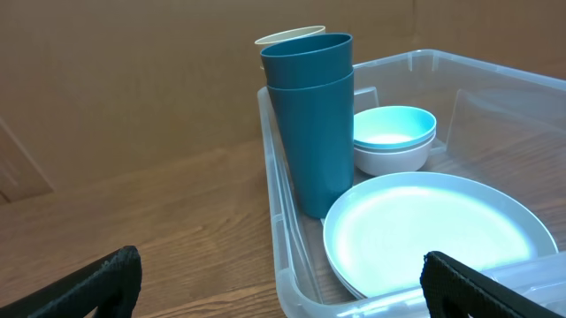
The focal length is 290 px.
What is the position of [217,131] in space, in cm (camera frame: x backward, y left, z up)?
(-60.4, 14.1, 6.1)

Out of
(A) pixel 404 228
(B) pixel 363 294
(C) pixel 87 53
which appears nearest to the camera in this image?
(B) pixel 363 294

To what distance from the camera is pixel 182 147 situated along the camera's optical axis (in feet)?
2.00

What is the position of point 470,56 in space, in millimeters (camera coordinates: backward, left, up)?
(-621, -408, 227)

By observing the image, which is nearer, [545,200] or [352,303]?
[352,303]

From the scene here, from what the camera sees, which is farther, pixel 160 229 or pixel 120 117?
pixel 120 117

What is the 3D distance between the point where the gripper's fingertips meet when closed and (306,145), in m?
0.20

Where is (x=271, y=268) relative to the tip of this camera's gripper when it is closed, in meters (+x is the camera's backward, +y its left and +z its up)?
(-0.216, 0.013, -0.084)

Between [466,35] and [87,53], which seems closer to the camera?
[87,53]

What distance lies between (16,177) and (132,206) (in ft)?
1.02

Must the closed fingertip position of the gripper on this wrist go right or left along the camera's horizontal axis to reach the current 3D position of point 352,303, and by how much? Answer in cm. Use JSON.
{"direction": "right", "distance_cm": 3.1}

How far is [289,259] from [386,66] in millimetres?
381

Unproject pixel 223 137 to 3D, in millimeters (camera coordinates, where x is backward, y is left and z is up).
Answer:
(-613, 130, 48)

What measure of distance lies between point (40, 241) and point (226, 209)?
0.31 metres

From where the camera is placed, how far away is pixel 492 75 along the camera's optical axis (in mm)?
325

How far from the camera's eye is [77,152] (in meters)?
0.58

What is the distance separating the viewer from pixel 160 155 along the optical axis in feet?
2.00

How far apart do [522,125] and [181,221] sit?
44.1 centimetres

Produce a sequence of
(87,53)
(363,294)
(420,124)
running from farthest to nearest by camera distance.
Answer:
(87,53) > (420,124) > (363,294)

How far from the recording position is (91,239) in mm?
427

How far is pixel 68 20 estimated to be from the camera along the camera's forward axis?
47.2 cm

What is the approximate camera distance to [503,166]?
13.58 inches

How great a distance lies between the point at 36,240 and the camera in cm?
45.8

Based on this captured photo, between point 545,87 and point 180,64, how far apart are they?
52.3 cm

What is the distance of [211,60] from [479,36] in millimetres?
562

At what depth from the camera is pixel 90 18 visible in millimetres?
475

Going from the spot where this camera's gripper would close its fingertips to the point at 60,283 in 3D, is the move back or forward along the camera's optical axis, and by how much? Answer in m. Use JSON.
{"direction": "back", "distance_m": 0.029}
